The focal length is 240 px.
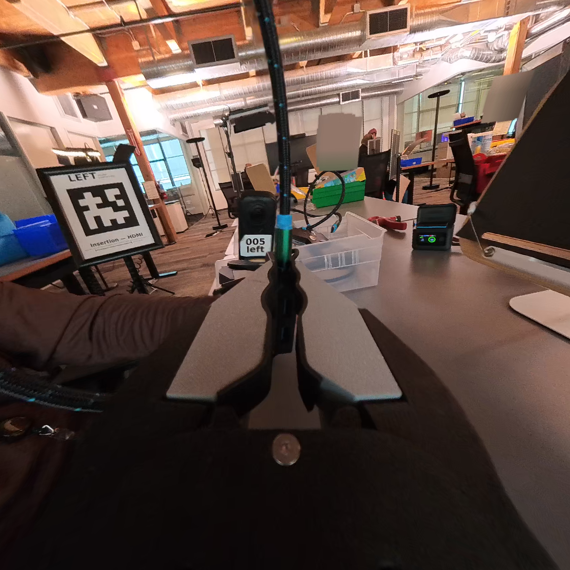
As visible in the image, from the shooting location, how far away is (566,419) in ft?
0.622

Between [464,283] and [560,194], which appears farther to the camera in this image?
[464,283]

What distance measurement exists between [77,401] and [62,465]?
0.756 ft

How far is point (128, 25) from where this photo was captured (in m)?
3.025

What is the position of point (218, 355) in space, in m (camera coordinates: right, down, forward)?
(-0.021, 0.022, 0.075)

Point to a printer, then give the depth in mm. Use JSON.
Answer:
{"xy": [433, 228], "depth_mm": 514}

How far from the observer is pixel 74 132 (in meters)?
4.724

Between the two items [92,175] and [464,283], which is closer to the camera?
[464,283]

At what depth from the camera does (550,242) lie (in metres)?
0.227

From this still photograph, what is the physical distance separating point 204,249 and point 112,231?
135.04 inches

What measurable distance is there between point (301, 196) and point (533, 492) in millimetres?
1676

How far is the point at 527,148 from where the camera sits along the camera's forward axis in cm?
27.5

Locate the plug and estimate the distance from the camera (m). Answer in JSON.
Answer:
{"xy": [283, 242], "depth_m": 0.131}

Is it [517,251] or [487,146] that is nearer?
[517,251]

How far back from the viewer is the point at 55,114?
4338 mm

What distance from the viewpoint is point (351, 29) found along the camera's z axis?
3698mm

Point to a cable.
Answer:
[324, 200]

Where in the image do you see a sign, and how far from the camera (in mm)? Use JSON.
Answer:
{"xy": [98, 213], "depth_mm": 748}

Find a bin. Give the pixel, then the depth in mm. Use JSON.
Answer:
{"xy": [339, 262], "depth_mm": 404}

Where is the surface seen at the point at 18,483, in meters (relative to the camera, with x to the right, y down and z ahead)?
(-0.262, 0.195, 0.236)

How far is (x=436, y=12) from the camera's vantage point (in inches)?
149.71

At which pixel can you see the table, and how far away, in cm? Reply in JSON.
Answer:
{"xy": [447, 324], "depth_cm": 31.2}

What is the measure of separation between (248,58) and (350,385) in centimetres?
517.5
